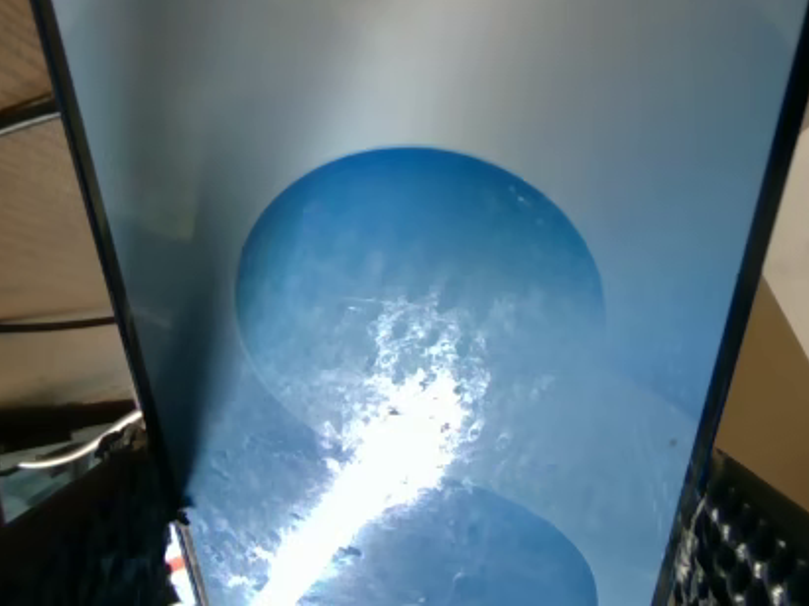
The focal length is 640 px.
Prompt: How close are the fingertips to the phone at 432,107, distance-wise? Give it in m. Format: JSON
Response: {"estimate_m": 0.056}

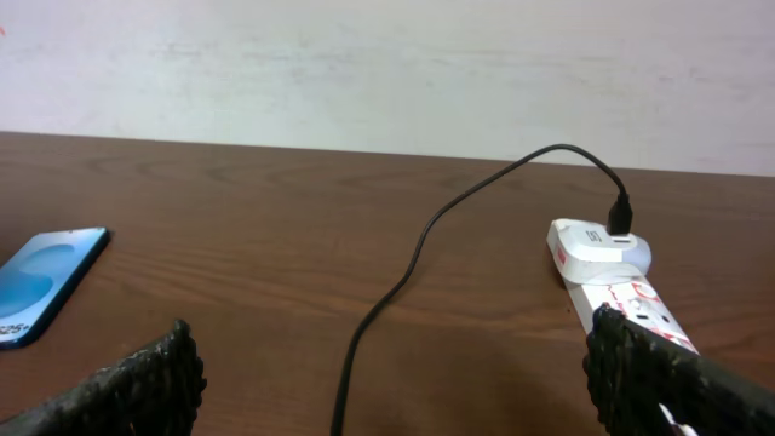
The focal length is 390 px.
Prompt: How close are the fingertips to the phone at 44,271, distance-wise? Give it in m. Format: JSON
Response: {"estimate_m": 0.413}

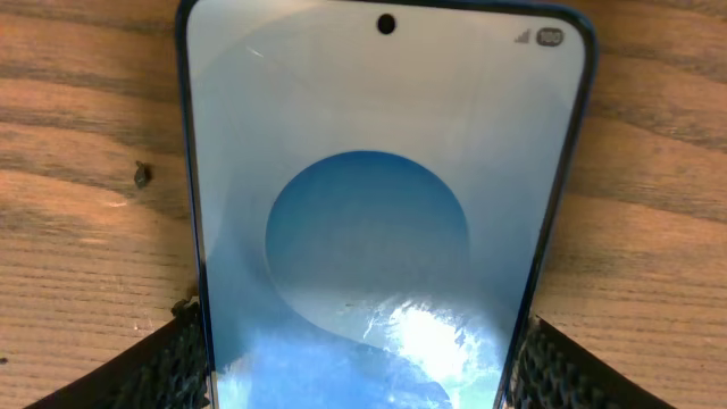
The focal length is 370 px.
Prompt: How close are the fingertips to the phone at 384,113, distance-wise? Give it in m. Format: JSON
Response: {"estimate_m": 0.058}

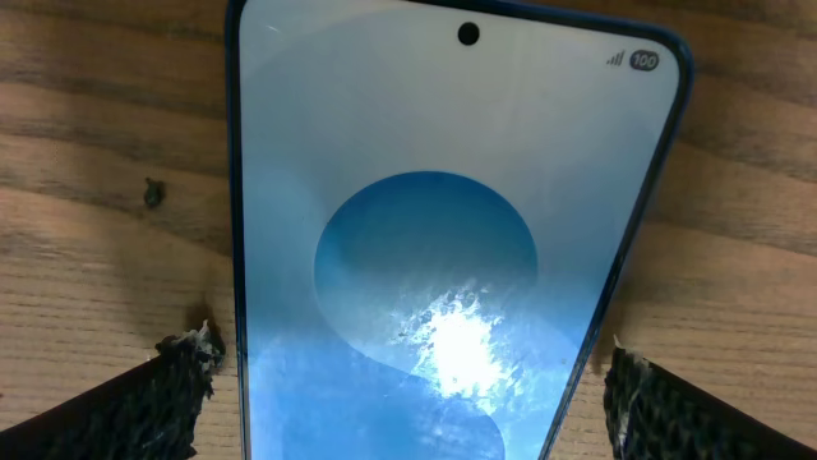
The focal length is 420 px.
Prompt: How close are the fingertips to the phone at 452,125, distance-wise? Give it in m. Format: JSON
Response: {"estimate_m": 0.057}

